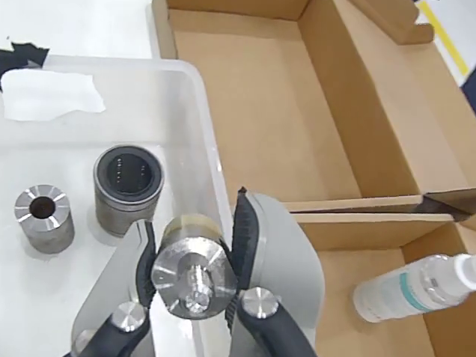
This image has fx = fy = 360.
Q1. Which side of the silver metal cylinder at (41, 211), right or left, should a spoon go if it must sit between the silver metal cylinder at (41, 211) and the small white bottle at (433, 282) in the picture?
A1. right

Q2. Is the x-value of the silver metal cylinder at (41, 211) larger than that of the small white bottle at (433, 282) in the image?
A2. no

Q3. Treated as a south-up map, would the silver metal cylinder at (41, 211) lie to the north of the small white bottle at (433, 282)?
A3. no

